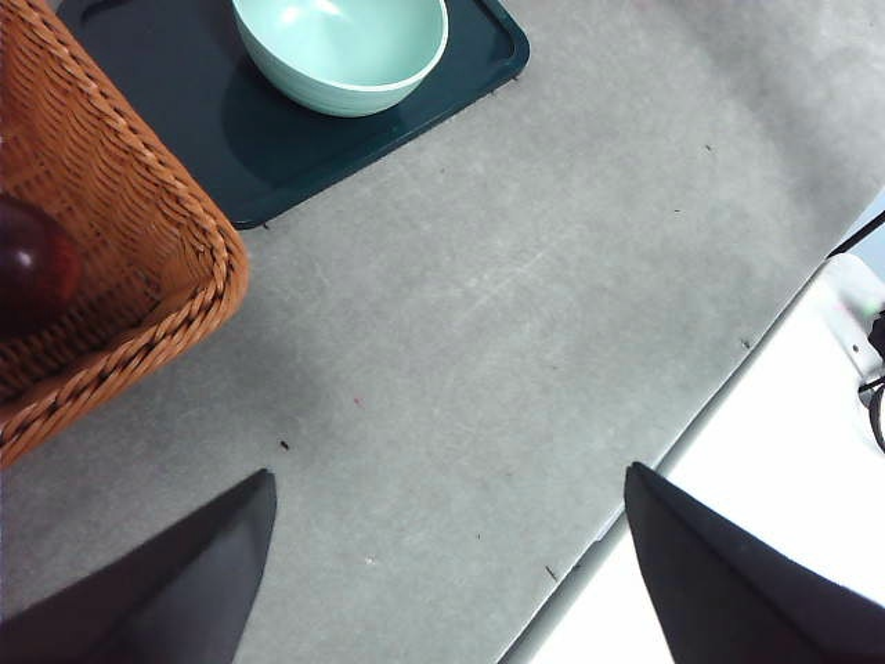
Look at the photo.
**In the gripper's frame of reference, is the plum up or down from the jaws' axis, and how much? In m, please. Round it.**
up by 0.01 metres

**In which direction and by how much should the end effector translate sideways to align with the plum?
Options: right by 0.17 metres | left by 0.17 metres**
left by 0.17 metres

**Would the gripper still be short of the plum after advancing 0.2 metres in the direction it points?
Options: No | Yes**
No

